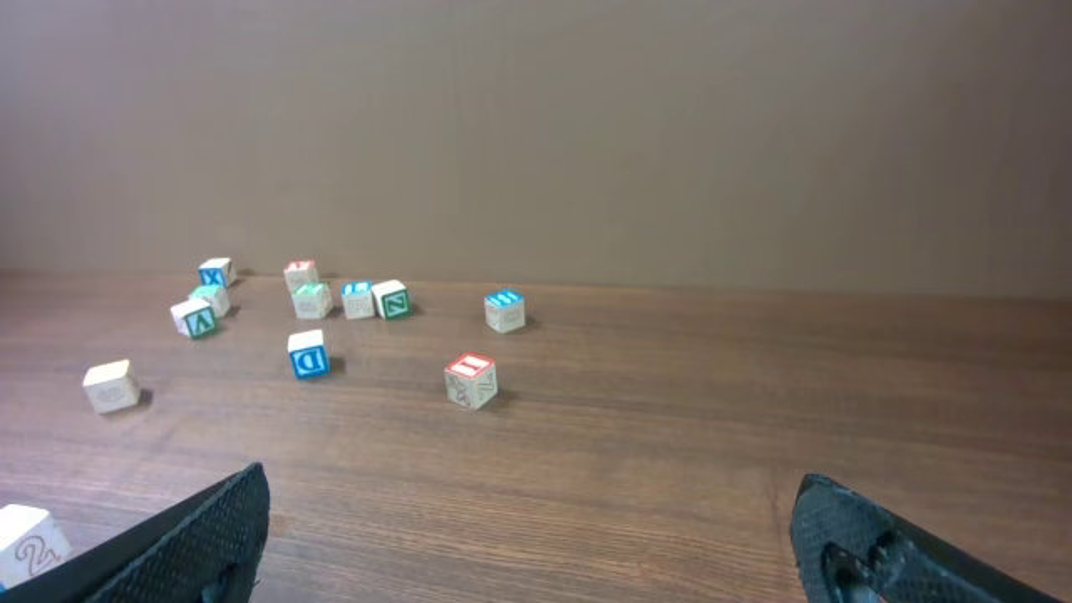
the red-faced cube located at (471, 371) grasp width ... 1.5in
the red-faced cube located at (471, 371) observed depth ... 16.5in
